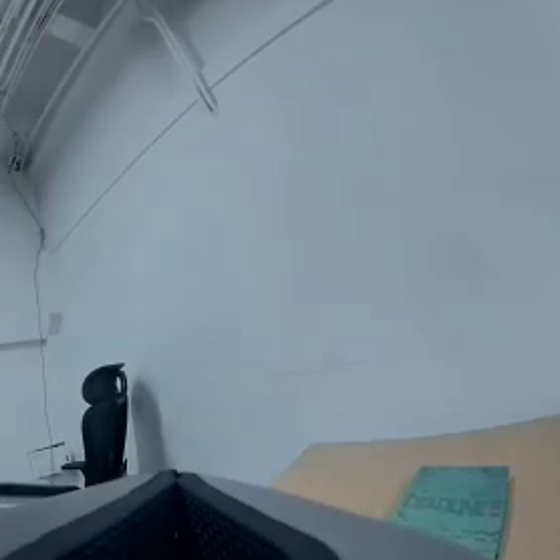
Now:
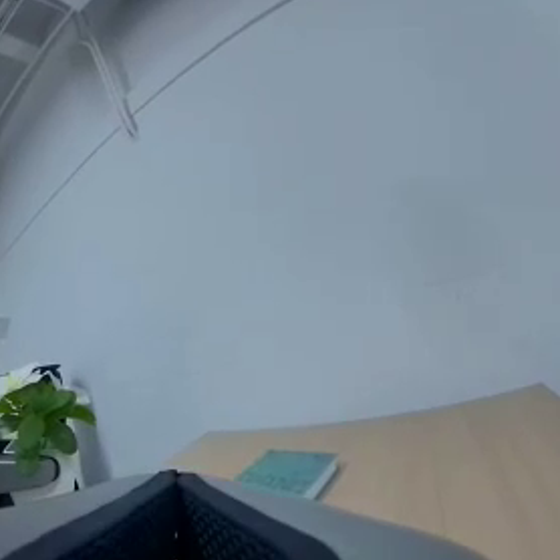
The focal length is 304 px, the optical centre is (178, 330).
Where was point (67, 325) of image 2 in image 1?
[132, 320]
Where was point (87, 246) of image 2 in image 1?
[158, 234]
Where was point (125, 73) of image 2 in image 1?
[196, 49]
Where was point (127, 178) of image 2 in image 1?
[208, 156]
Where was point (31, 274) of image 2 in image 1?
[89, 267]
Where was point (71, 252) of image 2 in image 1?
[138, 241]
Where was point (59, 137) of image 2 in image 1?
[121, 120]
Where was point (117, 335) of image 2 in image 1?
[194, 331]
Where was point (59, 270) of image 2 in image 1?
[123, 261]
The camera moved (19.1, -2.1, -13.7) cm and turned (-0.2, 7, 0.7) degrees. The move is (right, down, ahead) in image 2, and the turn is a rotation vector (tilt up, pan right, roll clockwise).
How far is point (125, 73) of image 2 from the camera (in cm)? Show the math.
In image 1: (196, 49)
Lens distortion: too large to triangulate
Depth by eye ≈ 117.6 cm
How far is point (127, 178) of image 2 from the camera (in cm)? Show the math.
In image 1: (208, 156)
Lens distortion: too large to triangulate
Depth by eye ≈ 122.5 cm
